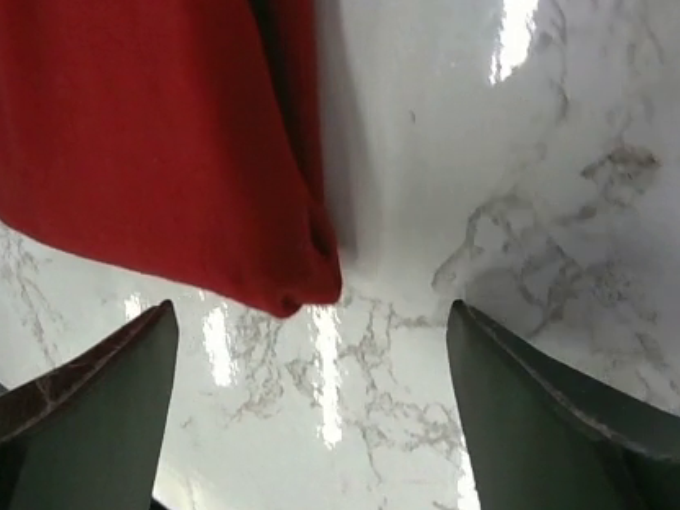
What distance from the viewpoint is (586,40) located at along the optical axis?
0.359ft

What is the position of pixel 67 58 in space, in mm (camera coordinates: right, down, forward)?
(-74, -53, 168)

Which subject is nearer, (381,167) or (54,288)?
(381,167)

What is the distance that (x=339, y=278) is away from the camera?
0.544 feet

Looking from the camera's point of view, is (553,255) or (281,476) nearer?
(553,255)

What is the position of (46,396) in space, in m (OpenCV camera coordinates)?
(-0.043, 0.021, 0.092)

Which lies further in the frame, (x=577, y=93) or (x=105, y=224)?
(x=105, y=224)

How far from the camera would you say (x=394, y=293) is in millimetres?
163

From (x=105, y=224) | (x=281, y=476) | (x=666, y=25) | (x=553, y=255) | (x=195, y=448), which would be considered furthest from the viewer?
(x=195, y=448)

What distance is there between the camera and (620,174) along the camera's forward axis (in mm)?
116

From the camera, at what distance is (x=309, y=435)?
21.4 centimetres

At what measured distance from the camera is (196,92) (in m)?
0.141

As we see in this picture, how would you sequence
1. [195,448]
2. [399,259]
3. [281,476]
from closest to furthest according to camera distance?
[399,259], [281,476], [195,448]

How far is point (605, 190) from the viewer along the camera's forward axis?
0.119m

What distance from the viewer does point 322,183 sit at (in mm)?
159

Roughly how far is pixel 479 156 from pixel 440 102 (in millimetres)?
14

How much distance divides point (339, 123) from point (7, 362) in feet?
1.039

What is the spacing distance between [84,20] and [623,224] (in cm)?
13.5

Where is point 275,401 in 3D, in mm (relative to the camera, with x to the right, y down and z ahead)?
(-22, 49, 218)

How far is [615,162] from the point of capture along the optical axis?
11.6cm

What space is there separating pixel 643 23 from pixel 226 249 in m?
0.103

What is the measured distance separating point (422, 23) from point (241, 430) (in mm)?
169
